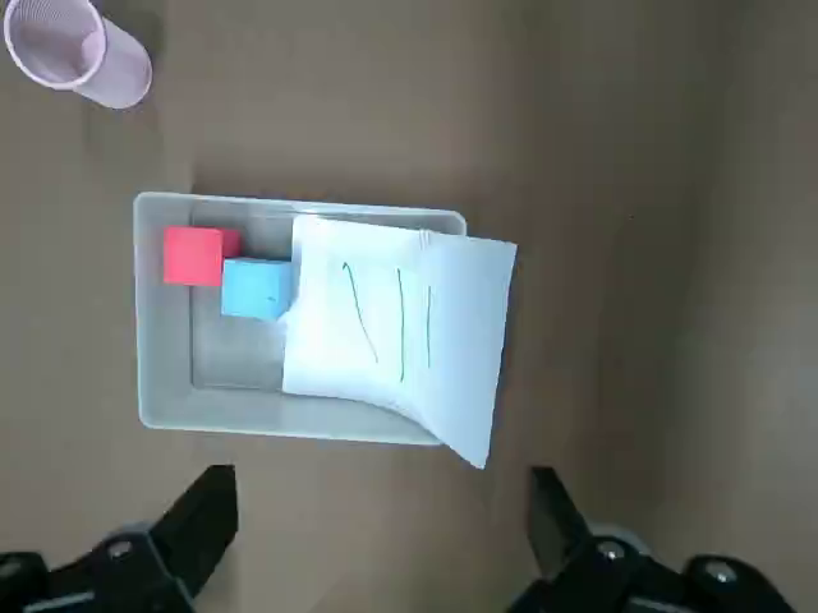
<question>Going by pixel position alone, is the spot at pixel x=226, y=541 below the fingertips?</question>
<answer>yes</answer>
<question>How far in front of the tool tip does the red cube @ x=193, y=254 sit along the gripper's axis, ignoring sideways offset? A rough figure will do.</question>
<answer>37 centimetres</answer>
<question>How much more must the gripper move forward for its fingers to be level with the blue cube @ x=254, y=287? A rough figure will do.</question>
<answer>38 centimetres</answer>
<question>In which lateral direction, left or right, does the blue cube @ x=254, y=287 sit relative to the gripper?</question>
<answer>left</answer>
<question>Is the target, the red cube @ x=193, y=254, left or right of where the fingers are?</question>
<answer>left</answer>
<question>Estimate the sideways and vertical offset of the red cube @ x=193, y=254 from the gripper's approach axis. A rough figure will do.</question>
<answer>23 centimetres left, 7 centimetres up</answer>
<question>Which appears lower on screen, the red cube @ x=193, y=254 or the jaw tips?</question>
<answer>the jaw tips</answer>
